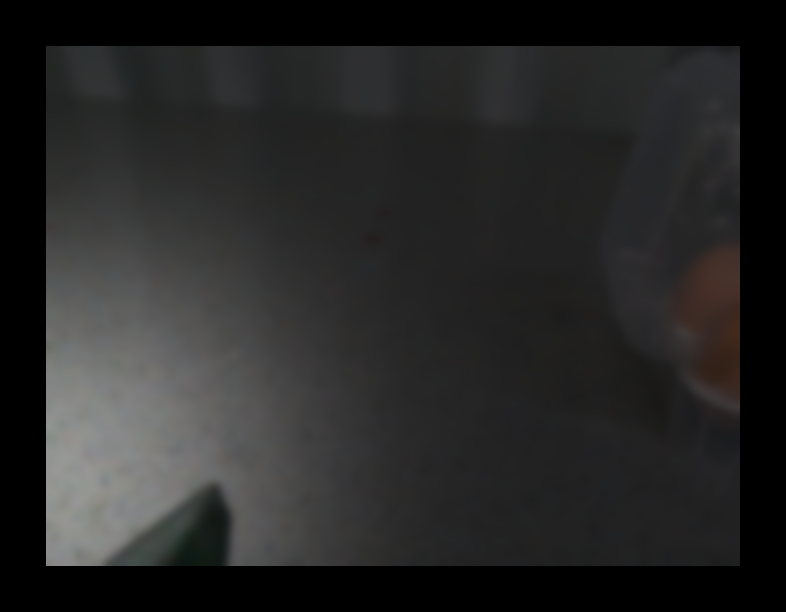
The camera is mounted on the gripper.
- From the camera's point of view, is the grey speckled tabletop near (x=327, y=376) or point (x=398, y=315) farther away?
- point (x=398, y=315)
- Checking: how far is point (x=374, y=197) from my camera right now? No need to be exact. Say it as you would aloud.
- fifty-two centimetres
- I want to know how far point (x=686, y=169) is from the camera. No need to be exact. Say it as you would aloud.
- twenty-two centimetres
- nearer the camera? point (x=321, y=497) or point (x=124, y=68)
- point (x=321, y=497)
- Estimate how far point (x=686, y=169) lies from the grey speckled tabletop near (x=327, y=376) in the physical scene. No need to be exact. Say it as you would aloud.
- seventeen centimetres
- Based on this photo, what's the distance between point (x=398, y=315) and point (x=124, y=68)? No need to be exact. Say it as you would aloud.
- fifty-seven centimetres
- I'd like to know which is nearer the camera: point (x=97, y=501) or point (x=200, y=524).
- point (x=200, y=524)
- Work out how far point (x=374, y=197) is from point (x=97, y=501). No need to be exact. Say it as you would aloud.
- thirty-three centimetres
